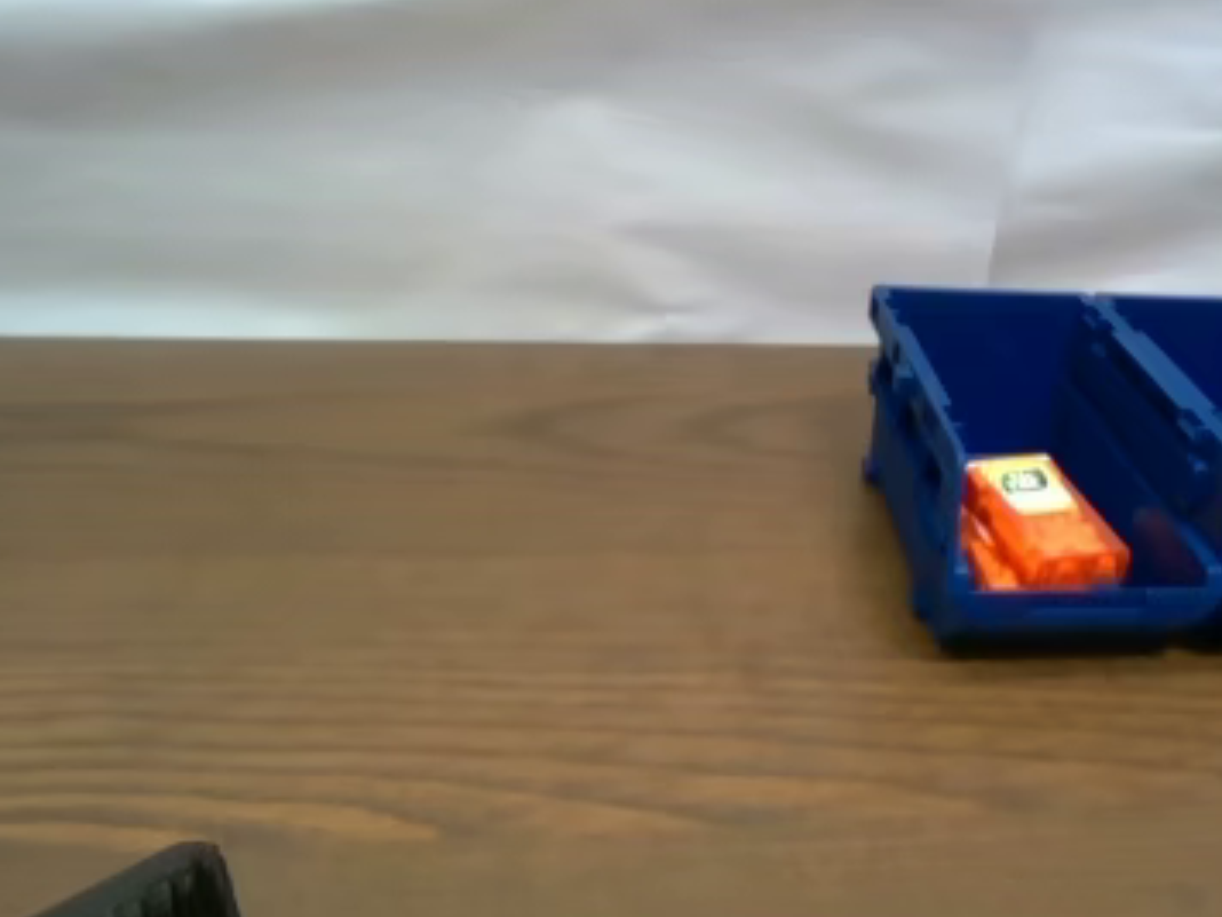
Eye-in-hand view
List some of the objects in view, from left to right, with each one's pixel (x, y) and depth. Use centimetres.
1. orange packet: [980, 551]; 40.0 cm
2. orange packet: [1048, 534]; 38.9 cm

